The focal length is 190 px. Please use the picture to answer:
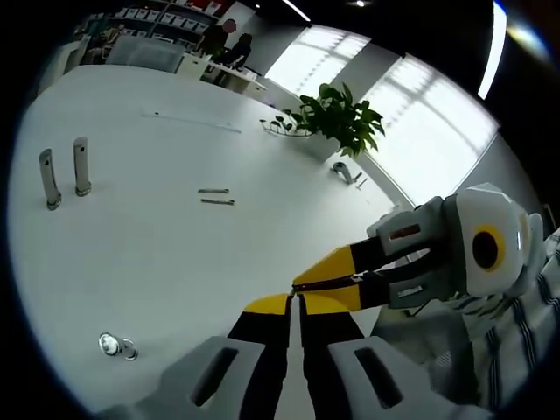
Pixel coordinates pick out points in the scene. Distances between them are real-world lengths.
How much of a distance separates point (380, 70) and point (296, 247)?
115.56 inches

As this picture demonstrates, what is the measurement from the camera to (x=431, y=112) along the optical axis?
160.4 centimetres

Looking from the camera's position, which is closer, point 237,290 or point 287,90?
point 237,290

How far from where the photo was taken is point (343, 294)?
114 millimetres

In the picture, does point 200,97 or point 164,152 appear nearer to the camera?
point 164,152

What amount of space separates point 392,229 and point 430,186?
236.7 centimetres

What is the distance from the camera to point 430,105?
158.6 cm

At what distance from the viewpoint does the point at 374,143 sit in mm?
690

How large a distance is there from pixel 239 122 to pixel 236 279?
0.532 m

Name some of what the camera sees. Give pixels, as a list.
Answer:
- ring [112,346]

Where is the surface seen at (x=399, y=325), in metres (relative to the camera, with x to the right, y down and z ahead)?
(0.186, 0.193, 0.241)

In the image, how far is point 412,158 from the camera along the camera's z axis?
1.894 m

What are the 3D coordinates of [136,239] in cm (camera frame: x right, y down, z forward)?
(-15.7, 2.6, 13.8)

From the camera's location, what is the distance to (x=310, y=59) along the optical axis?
2596 mm

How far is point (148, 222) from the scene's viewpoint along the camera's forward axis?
0.521 feet

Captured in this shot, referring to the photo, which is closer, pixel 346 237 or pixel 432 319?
pixel 432 319

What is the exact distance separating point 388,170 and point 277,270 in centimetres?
232.0

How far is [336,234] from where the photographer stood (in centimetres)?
41.4
